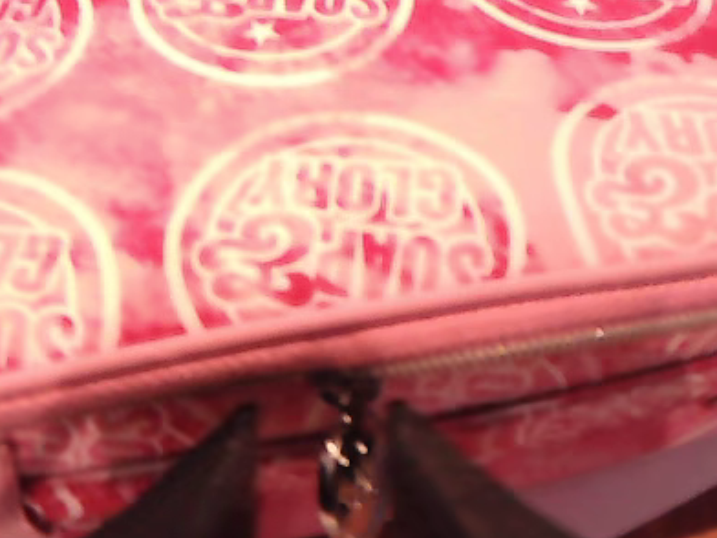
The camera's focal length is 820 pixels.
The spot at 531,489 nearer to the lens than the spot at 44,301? no
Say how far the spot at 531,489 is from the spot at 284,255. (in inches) 4.0 inches
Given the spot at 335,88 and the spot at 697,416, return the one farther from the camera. Looks like the spot at 697,416.
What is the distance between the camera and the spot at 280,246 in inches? Maybe 4.6 inches.
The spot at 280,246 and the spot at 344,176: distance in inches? 0.7 inches
